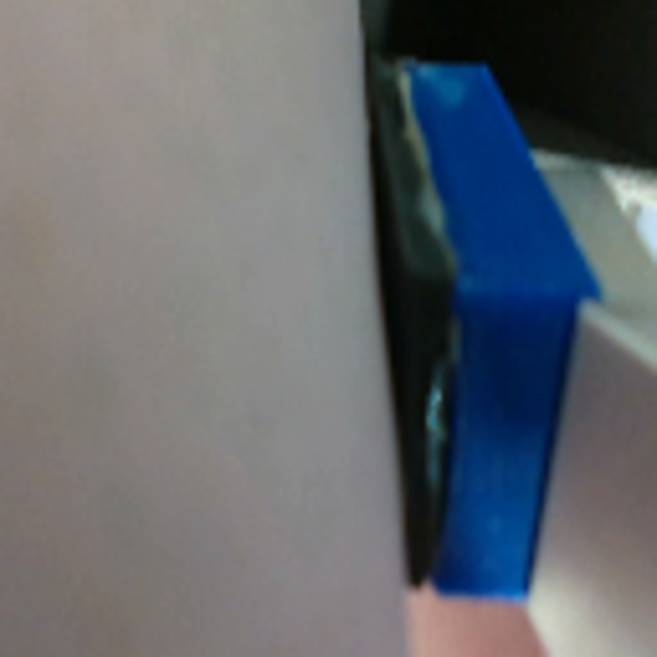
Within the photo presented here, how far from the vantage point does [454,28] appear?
1.971ft

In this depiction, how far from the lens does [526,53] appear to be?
0.617 meters

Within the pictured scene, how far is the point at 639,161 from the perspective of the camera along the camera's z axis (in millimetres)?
660

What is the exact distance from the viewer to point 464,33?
604mm

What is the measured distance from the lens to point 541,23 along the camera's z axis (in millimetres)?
613
